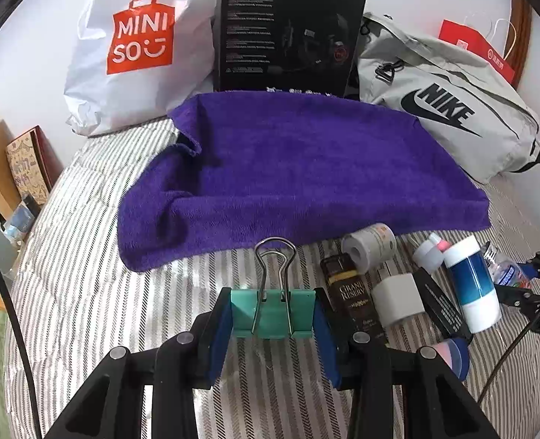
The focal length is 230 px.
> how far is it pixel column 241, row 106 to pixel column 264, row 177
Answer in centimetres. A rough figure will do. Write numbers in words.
thirteen centimetres
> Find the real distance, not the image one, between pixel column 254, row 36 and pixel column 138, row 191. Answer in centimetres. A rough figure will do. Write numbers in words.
twenty-eight centimetres
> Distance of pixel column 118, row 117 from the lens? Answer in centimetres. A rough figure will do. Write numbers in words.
twenty-five centimetres
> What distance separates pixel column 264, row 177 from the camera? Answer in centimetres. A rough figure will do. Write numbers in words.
twenty-one centimetres
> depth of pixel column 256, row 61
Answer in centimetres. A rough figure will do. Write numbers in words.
twenty-nine centimetres
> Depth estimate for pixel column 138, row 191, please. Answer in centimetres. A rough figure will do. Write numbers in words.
thirteen centimetres
